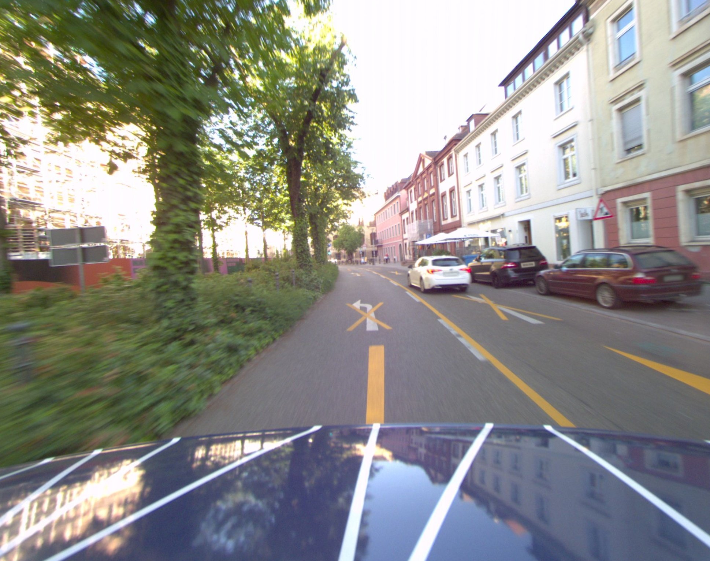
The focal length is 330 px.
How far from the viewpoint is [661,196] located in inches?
402

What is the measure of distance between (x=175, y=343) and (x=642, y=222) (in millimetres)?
16274

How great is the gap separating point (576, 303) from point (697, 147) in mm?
5853

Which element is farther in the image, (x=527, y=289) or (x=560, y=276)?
(x=527, y=289)

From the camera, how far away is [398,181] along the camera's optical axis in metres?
56.7

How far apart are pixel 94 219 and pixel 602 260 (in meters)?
32.2

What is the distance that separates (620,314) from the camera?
738 cm

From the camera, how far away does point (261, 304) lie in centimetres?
720

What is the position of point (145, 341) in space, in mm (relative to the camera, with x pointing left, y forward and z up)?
(2855, 4866, -817)

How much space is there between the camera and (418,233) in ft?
117

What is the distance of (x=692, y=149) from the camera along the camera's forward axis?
9.03 m

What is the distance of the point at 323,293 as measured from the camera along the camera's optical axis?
13.8 m

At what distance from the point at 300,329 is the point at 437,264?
573cm

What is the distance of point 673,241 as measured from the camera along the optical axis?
10.0m

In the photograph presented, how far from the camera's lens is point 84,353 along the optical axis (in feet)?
13.7

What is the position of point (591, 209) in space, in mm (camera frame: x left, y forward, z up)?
(-10250, 13519, 3074)

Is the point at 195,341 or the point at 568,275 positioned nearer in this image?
the point at 195,341

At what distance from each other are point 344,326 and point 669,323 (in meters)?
6.87

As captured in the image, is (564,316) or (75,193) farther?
(75,193)

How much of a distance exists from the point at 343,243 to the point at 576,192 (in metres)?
59.7

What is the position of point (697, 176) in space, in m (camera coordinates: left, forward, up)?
(-10.16, 8.99, 3.08)

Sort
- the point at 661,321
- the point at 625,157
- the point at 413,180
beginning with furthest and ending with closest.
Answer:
the point at 413,180 → the point at 625,157 → the point at 661,321

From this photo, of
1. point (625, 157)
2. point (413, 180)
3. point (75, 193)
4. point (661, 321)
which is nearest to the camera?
point (661, 321)
